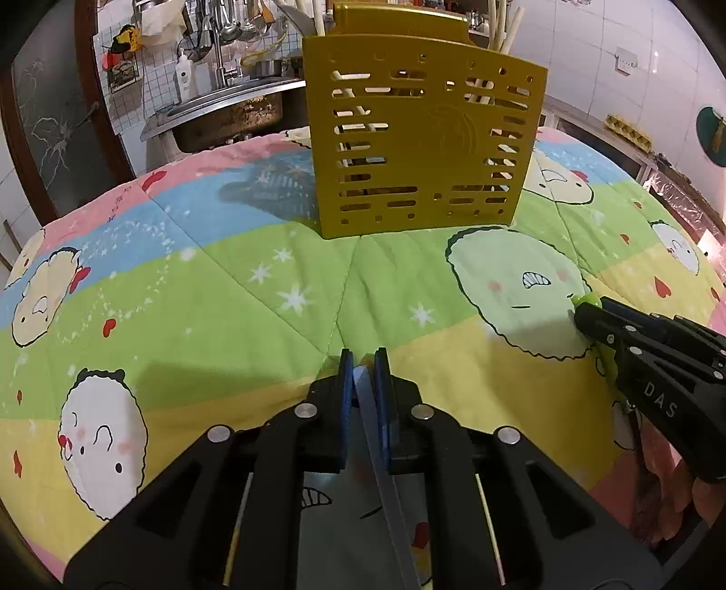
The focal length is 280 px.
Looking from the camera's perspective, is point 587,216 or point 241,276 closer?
point 241,276

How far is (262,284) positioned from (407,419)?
0.117 metres

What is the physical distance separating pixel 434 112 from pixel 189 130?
98.7 cm

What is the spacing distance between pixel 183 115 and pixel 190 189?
2.291 ft

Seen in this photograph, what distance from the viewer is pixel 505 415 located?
0.349 ft

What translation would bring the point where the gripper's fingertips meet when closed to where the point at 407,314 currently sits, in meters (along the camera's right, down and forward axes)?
(0.023, -0.022, 0.012)

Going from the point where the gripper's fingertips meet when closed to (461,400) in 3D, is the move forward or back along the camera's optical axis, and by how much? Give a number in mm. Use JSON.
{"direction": "back", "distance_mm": 18}

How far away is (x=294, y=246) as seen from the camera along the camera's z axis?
0.178 m

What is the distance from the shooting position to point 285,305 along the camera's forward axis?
149 millimetres

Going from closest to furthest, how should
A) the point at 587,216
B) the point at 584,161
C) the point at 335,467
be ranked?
the point at 335,467 < the point at 587,216 < the point at 584,161

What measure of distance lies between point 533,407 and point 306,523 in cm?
11.3

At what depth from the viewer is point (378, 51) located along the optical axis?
10.2cm

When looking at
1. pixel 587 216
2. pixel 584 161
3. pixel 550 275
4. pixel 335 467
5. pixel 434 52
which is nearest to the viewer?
pixel 335 467

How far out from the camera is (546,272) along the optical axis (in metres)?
0.161

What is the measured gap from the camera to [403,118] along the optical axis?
13.3 centimetres

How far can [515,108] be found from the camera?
0.130 meters

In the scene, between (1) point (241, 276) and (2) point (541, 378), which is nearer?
(2) point (541, 378)

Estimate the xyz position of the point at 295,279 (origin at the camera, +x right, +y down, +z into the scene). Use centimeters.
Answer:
(-3.9, -0.5, 16.0)

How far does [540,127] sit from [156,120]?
46.85 inches

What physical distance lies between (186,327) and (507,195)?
0.232 meters

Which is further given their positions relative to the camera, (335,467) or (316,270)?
(316,270)

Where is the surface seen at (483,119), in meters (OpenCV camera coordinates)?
(0.073, -0.102, 0.136)

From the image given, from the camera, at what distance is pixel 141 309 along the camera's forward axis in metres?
0.143

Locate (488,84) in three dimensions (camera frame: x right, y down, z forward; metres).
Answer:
(0.073, -0.119, 0.118)

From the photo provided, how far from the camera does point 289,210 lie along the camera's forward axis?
202 mm

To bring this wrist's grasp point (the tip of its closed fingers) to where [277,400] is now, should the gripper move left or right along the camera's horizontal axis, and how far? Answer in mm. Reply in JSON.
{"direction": "left", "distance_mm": 38}

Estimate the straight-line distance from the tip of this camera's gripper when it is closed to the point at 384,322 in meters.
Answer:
0.023
